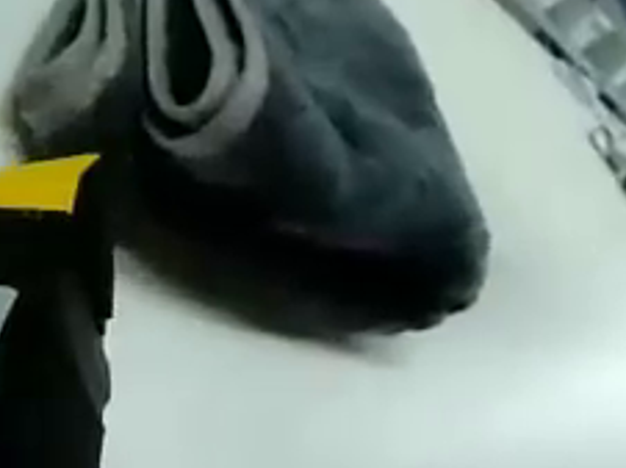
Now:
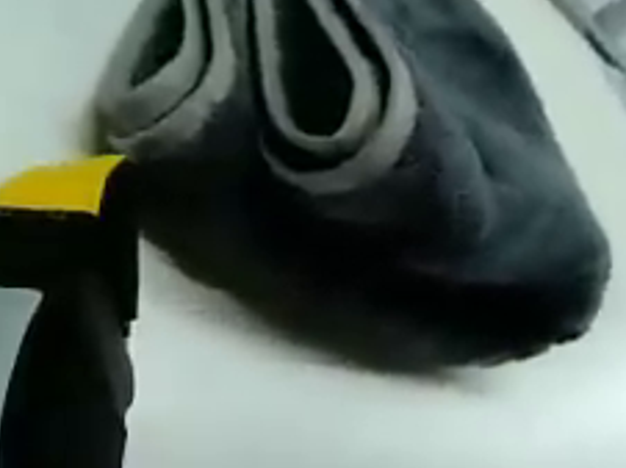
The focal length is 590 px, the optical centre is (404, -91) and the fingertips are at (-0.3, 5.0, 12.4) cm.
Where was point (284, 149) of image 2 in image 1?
[161, 121]
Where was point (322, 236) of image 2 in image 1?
[199, 199]
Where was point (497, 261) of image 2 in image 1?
[362, 226]
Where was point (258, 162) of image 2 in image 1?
[142, 133]
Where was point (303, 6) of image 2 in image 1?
out of view
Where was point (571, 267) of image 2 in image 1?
[444, 235]
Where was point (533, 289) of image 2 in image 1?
[405, 255]
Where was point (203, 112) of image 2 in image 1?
[95, 87]
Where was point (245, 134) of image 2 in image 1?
[133, 110]
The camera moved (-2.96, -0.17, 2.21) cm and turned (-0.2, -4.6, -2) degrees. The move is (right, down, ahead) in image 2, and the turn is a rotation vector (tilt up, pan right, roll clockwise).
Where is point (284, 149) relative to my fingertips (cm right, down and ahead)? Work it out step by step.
Same point in image 1: (161, 121)
Lens distortion: too large to triangulate
Estimated depth ≈ 13.3 cm
Right of the camera ≈ -2.9 cm
Down from the camera ≈ 5.8 cm
From the fingertips = (right, down, depth) − fingertips = (-2.9, 5.8, 13.3) − (-0.3, 5.0, 12.4) = (-2.6, 0.8, 0.9) cm
Between the fingers? maybe
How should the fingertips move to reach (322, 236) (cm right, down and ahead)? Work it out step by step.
Same point in image 1: (199, 199)
Lens distortion: too large to triangulate
Estimated depth ≈ 13.3 cm
Right of the camera ≈ -2.1 cm
Down from the camera ≈ 8.4 cm
From the fingertips = (right, down, depth) − fingertips = (-2.1, 8.4, 13.3) − (-0.3, 5.0, 12.4) = (-1.8, 3.4, 0.9) cm
Between the fingers? no
